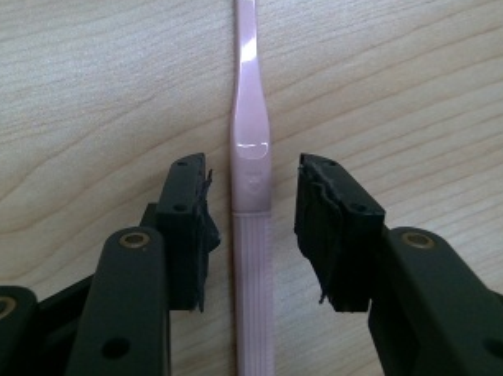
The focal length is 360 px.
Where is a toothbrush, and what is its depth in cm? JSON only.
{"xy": [249, 150], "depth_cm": 11.0}
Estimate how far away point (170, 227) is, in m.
0.074
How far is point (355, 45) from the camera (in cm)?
11.3
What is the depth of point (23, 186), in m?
0.108
